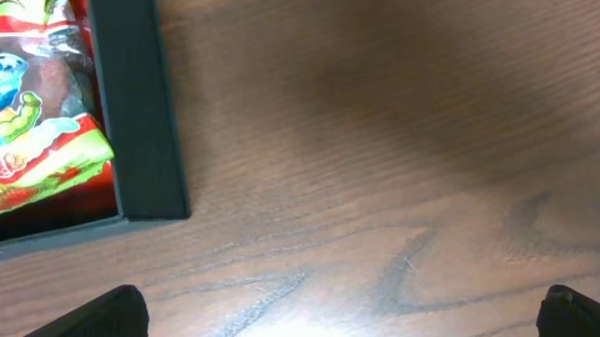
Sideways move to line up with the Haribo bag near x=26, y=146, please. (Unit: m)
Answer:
Maybe 0.136 metres left.
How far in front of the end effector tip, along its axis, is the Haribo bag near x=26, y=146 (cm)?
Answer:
About 8.9 centimetres.
